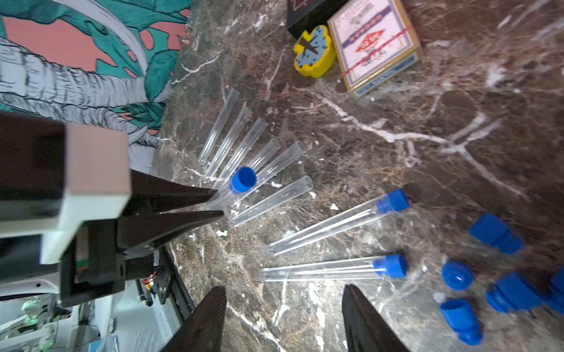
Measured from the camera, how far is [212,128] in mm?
403

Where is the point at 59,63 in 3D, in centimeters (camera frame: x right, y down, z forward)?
(-54.1, -25.6, 49.6)

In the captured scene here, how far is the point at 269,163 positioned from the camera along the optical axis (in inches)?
10.86

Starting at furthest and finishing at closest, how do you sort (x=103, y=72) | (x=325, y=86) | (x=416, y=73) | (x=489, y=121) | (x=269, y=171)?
(x=103, y=72) > (x=269, y=171) > (x=325, y=86) > (x=416, y=73) > (x=489, y=121)

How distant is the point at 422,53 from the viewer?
167 millimetres

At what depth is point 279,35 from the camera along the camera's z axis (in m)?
0.304

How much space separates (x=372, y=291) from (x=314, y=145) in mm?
143

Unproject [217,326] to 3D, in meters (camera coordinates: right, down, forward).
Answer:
(-0.027, 0.058, 0.083)

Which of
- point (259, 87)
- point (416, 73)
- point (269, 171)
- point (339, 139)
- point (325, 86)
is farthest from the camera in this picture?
point (259, 87)

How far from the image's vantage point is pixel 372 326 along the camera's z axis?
0.221 ft

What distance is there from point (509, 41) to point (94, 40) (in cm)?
77.9

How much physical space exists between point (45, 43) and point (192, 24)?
0.333 meters

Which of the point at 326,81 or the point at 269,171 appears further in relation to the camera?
the point at 269,171

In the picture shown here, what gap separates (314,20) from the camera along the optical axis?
24.1 cm

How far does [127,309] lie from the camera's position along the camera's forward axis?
23.27 inches

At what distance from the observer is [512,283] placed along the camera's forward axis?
4.45 inches

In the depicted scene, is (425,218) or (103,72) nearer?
(425,218)

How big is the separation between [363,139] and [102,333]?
107.9 centimetres

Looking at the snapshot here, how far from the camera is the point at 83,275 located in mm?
122

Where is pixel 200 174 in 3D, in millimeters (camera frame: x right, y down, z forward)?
(-164, -2, 410)

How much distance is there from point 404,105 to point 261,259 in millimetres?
221

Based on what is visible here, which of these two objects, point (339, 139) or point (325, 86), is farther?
point (325, 86)
